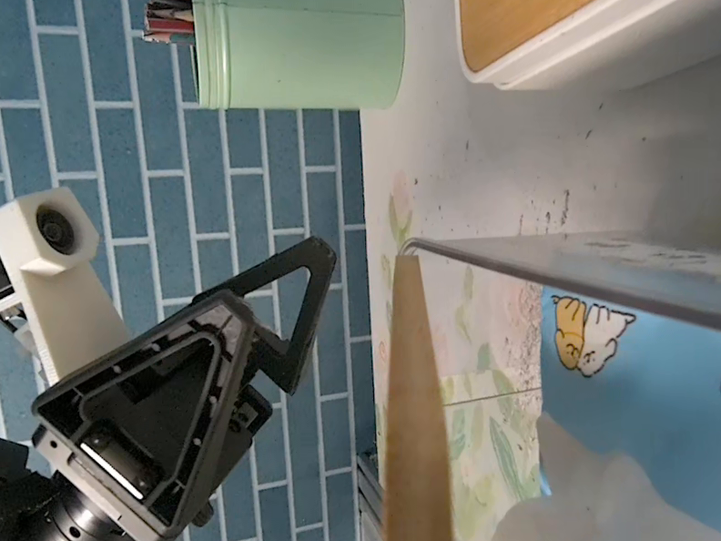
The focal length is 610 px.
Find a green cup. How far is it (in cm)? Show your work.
Pixel: (299, 27)
Edge pixels: (196, 30), (403, 30)
Size in pixels = 403 − 196 = 207 px
Physical size ≈ 15.4 cm
Depth = focal length × physical size / size in pixels = 610 × 15.4 / 207 = 45.4 cm
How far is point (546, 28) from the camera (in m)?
0.186
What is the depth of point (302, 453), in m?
0.735
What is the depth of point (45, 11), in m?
0.569
